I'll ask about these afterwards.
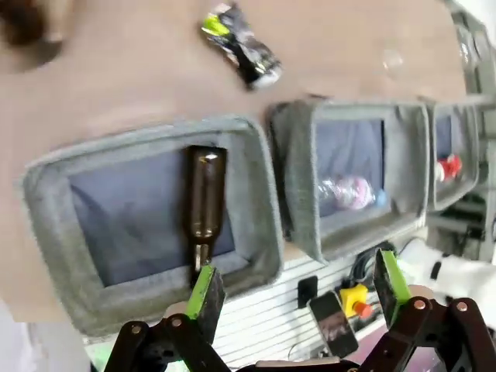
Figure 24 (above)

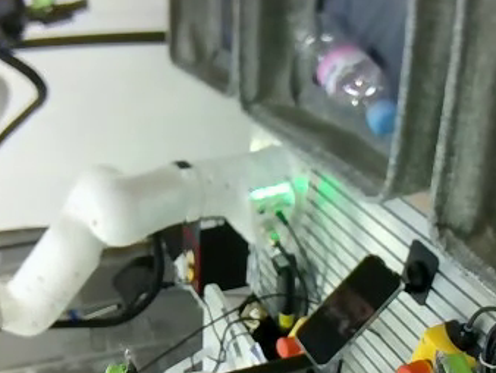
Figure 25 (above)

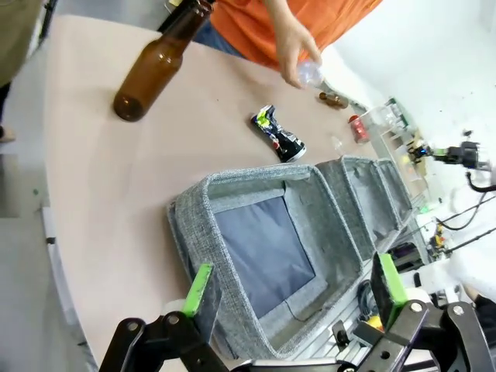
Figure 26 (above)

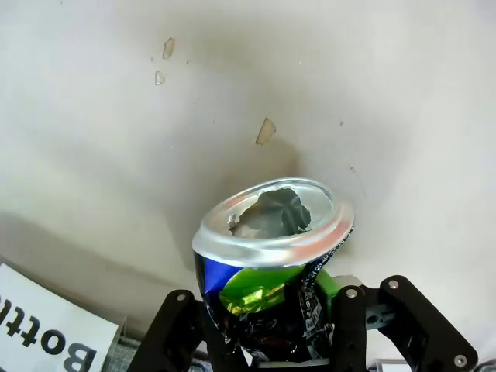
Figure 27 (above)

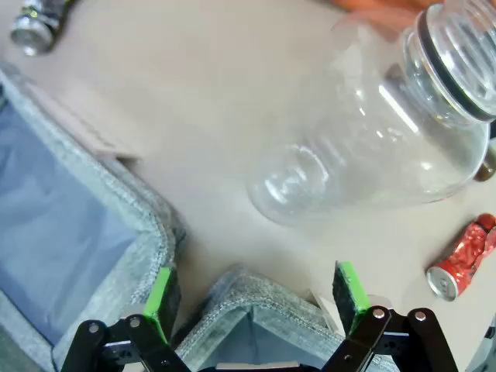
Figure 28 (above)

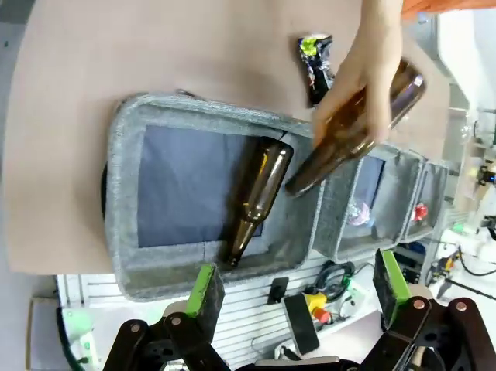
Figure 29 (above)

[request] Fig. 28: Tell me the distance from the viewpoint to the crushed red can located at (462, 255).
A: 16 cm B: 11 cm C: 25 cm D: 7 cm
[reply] C
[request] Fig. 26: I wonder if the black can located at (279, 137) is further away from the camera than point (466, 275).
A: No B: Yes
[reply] A
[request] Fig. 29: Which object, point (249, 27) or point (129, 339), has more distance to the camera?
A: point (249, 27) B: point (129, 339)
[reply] A
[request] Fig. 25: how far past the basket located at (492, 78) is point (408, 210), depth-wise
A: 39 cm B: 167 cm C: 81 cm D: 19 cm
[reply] A
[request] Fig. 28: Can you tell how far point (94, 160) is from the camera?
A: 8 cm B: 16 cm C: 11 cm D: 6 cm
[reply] B
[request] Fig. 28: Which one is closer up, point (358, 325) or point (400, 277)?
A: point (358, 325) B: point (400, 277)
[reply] A
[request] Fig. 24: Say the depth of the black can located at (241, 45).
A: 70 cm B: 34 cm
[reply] B
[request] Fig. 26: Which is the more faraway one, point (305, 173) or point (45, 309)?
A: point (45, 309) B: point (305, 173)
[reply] A
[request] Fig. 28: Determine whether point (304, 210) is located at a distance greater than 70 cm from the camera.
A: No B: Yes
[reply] A
